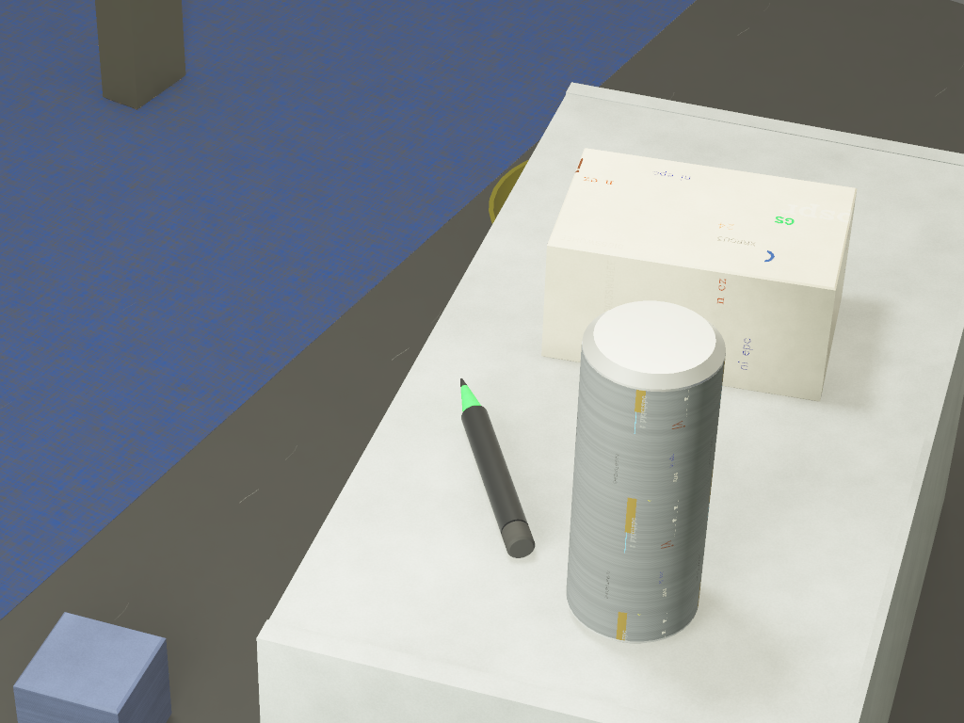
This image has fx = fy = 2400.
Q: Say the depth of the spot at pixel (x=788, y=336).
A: Approx. 41.4 inches.
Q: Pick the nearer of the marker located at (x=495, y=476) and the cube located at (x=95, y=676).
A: The marker.
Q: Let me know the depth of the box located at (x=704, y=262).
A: Approx. 41.1 inches.
